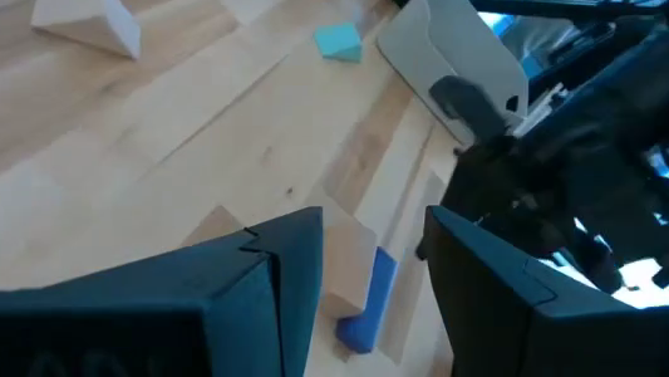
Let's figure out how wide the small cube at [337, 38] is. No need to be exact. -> Side to side, the width of the small cube at [337, 38] is about 4 centimetres.
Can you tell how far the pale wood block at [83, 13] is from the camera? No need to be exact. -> The image puts the pale wood block at [83, 13] at a depth of 23 centimetres.
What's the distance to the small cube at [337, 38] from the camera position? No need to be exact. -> The small cube at [337, 38] has a depth from the camera of 42 centimetres.
